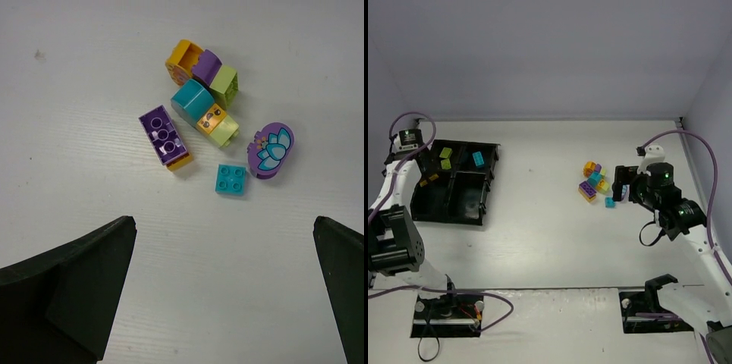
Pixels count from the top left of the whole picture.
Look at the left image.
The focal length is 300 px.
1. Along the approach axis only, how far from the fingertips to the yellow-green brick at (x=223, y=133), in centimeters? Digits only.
17.8
